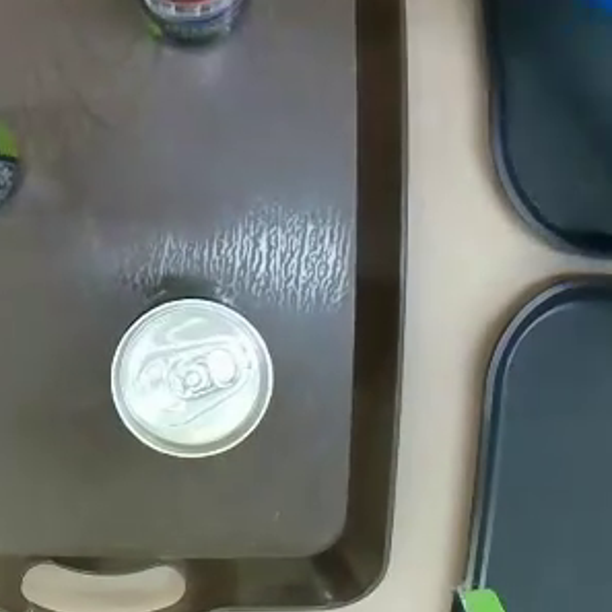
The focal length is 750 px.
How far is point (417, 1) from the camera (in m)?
0.32
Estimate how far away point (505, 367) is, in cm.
35.9
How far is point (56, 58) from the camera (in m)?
0.33
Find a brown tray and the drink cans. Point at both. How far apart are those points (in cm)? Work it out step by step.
Brown tray: pixel (376, 306), depth ≈ 34.6 cm
Drink cans: pixel (192, 378), depth ≈ 23.5 cm
Gap across the image ≈ 9.2 cm
Depth gap = 34.6 − 23.5 = 11.1 cm
Total distance = √(gap across the image² + depth gap²) = √(9.2² + 11.1²) = 14.4 cm
